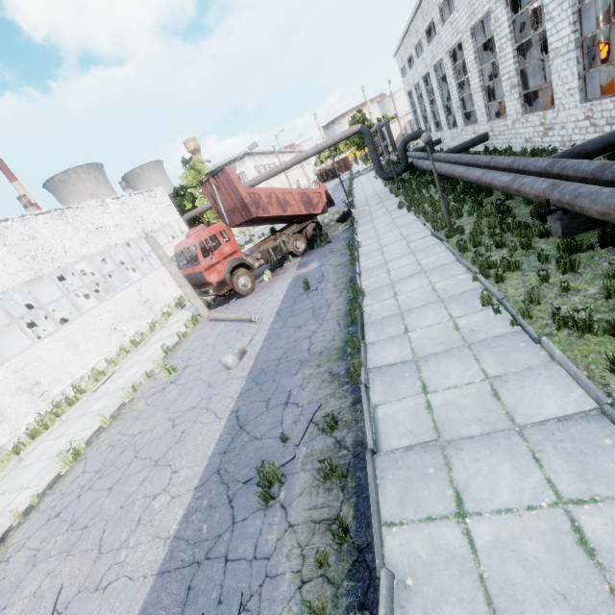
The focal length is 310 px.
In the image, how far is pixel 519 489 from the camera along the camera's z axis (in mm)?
3523

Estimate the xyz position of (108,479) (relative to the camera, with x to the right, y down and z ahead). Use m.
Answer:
(-4.68, 4.02, 7.21)

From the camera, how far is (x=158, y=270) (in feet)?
71.2

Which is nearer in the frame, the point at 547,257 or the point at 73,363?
the point at 547,257

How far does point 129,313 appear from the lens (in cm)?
1828

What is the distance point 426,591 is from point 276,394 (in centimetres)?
460

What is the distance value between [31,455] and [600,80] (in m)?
24.7

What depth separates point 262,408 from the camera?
695 centimetres

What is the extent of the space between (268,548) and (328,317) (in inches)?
245

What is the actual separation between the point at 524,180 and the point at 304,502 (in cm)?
985

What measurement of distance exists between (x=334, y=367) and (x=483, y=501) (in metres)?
3.91

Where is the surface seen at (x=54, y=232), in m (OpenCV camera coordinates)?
(-12.95, -3.86, 15.73)

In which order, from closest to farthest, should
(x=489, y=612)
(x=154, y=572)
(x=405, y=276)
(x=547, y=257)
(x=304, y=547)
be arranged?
(x=489, y=612), (x=304, y=547), (x=154, y=572), (x=547, y=257), (x=405, y=276)

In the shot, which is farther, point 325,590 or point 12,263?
point 12,263

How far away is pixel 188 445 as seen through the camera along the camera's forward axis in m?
6.98

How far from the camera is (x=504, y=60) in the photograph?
15461 mm

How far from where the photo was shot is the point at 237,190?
600 inches

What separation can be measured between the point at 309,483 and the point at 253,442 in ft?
5.79

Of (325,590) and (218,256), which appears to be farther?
(218,256)

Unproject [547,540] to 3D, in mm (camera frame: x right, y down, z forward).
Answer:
(2383, 2316, 3057)

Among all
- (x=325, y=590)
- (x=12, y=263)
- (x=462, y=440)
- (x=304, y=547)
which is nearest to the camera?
(x=325, y=590)

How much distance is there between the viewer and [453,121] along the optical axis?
27781 mm

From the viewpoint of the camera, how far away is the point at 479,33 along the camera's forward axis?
18328 millimetres
